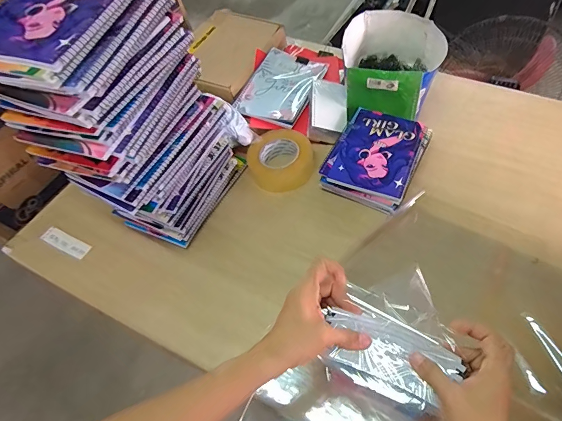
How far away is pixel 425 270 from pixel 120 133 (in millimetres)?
515

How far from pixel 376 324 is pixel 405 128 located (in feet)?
1.602

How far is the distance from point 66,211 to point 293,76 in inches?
23.46

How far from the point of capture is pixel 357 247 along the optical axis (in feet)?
2.138

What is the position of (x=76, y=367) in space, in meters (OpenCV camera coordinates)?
(-0.948, 0.741, 1.880)

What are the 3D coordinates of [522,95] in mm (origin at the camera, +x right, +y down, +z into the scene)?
(600, -285, 825)

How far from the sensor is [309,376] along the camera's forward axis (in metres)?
0.681

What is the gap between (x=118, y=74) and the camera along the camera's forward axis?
1.540 feet

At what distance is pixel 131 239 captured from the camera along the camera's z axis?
0.795 m

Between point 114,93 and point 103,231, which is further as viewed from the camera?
point 103,231

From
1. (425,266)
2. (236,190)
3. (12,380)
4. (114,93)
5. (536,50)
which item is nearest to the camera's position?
(114,93)

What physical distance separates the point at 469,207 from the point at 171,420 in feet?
2.033

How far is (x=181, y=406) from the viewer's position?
14.49 inches

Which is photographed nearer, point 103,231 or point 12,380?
point 103,231

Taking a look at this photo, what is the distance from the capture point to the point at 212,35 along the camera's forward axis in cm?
103.6

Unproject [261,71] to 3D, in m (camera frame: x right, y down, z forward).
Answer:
(-0.043, -0.354, 0.932)

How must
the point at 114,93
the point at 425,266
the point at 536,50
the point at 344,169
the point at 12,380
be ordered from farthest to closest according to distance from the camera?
the point at 12,380 → the point at 536,50 → the point at 344,169 → the point at 425,266 → the point at 114,93

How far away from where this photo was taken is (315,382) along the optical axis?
67.8cm

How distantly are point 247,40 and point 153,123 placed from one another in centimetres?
55.7

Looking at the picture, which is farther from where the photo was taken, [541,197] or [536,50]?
[536,50]

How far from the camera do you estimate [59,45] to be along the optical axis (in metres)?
0.419

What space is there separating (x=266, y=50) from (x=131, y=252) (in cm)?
60.7

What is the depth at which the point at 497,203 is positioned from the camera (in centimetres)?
69.3
